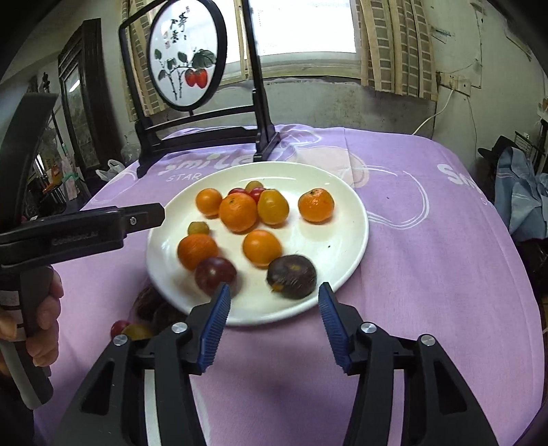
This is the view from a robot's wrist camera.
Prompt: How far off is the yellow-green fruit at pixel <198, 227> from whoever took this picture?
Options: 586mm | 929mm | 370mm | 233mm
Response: 233mm

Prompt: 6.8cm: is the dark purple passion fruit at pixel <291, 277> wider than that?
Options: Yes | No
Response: No

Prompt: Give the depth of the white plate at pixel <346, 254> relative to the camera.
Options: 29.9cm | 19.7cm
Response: 19.7cm

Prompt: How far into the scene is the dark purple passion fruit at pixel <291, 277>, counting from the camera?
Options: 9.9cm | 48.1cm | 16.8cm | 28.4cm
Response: 16.8cm

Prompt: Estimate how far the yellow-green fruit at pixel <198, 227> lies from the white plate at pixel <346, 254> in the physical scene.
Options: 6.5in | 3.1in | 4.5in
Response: 6.5in

